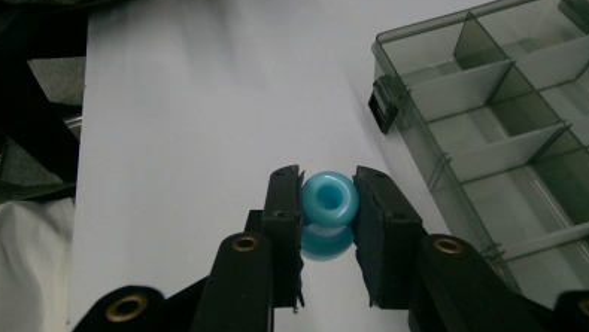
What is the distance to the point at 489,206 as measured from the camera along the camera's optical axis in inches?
7.39

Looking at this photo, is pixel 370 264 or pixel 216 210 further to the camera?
pixel 216 210

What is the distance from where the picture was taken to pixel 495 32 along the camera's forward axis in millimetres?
229

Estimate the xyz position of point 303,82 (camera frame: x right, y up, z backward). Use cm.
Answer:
(0.7, 6.6, -25.8)

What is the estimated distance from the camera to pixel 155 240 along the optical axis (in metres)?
0.209

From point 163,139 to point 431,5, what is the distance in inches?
9.91

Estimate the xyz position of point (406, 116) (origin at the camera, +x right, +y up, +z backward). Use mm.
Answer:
(67, 29, -194)

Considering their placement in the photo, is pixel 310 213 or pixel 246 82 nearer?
pixel 310 213

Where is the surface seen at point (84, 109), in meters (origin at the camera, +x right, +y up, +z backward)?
(-0.182, 0.049, -0.280)

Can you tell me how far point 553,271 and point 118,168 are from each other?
0.282m

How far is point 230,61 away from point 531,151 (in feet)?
0.753

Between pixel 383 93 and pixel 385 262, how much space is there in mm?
148

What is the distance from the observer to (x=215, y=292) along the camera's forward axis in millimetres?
55

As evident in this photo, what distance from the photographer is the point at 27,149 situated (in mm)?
434

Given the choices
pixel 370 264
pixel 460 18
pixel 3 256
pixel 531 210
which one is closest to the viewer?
pixel 370 264

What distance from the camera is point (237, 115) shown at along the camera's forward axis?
251 millimetres

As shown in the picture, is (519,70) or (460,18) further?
(460,18)

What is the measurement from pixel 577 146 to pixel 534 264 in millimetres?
64

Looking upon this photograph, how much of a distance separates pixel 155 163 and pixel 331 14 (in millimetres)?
200

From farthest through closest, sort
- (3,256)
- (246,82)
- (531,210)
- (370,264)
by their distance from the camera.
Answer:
(3,256) → (246,82) → (531,210) → (370,264)

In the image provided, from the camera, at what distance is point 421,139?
7.24 inches

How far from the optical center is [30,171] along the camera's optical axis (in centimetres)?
121.1

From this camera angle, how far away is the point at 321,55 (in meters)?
0.269
